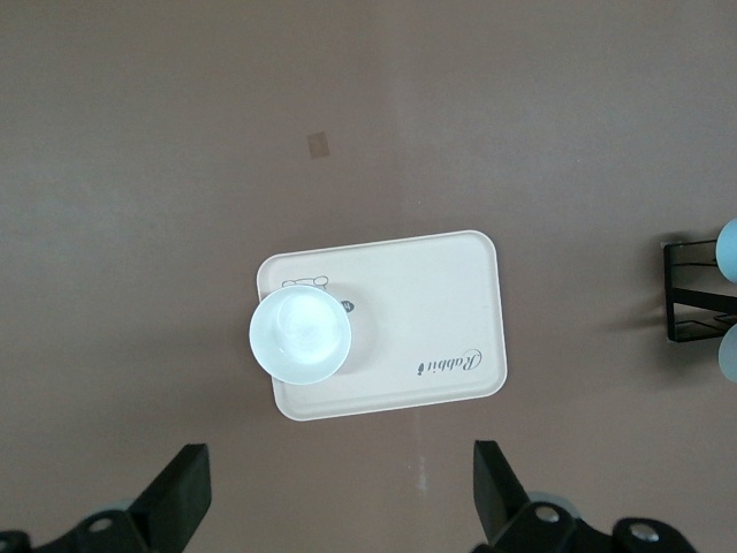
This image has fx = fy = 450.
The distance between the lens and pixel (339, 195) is 56.3 centimetres.
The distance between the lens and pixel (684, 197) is 57.4 centimetres.
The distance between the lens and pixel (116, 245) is 56.2 centimetres.
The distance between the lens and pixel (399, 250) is 57.0 centimetres.
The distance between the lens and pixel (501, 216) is 57.1 centimetres.
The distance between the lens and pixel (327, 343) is 55.9 centimetres.
